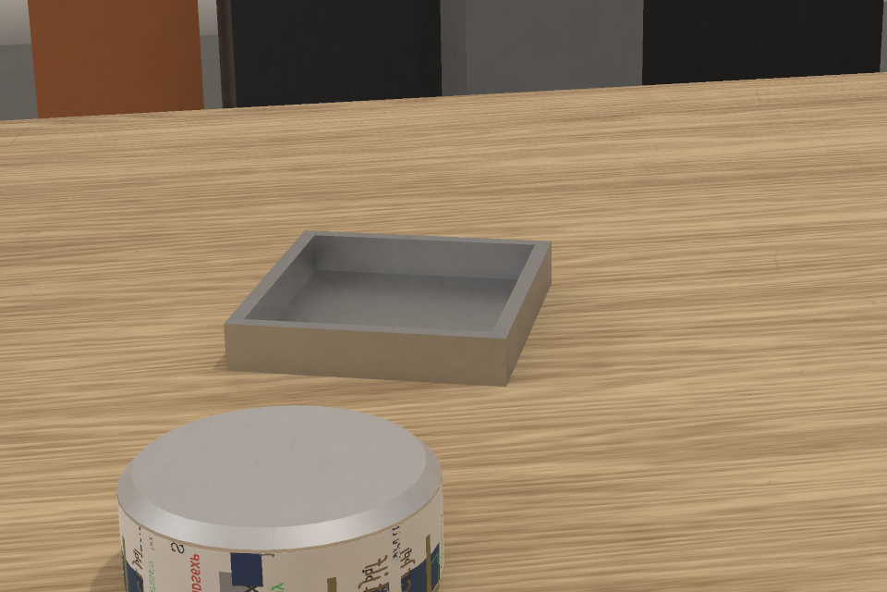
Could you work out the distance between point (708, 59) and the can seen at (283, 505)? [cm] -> 337.6
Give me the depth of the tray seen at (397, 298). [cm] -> 72.6
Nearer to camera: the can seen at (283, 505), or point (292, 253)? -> can seen at (283, 505)
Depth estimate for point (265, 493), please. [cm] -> 49.4
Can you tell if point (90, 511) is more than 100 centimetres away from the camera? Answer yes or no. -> No.
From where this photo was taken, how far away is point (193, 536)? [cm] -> 47.8
